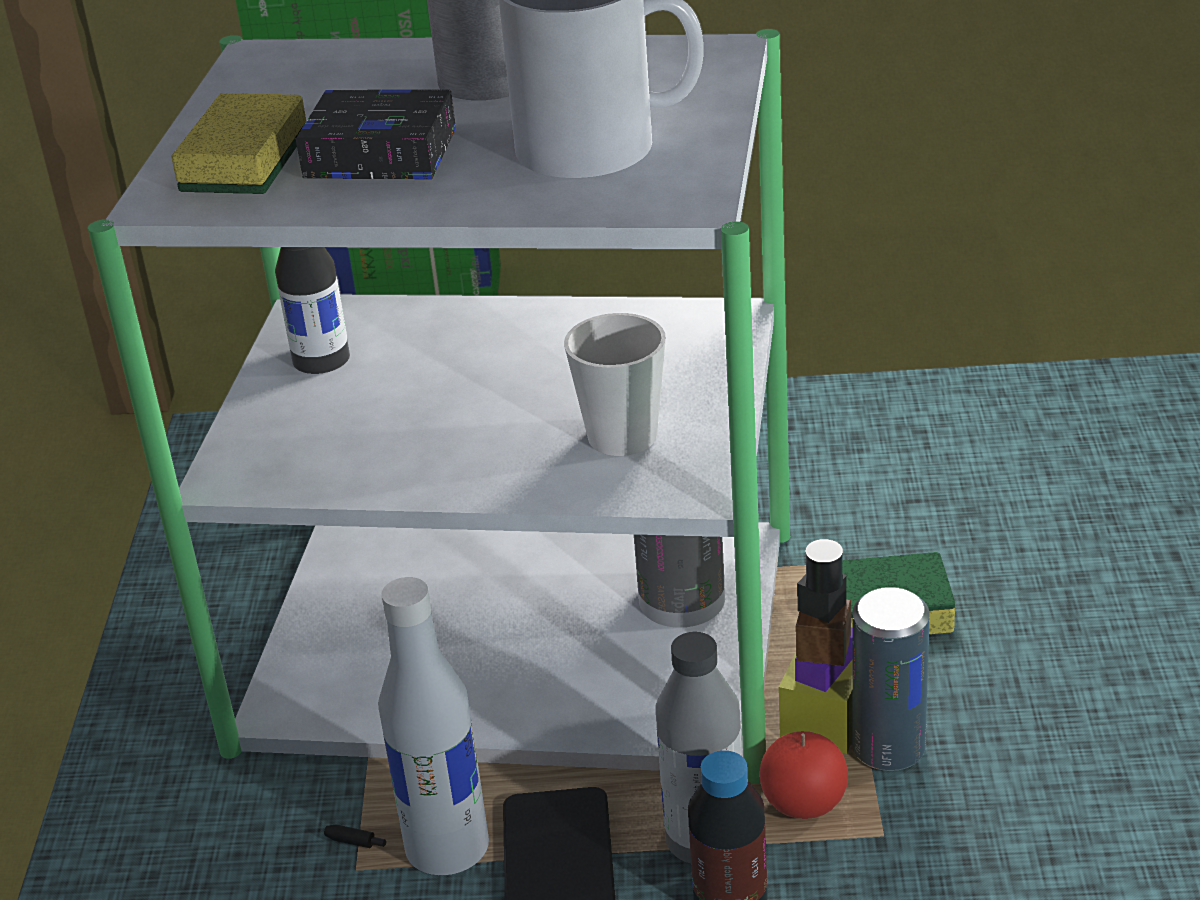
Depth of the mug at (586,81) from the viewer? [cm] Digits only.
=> 120
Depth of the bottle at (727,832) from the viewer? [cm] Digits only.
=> 127
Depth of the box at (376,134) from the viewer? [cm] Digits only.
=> 125
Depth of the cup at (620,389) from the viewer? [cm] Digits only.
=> 133
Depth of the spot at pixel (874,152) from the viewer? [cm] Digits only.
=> 421
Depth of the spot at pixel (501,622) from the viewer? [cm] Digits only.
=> 157
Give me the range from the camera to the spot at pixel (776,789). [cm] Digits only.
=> 137
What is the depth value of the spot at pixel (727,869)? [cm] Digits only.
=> 129
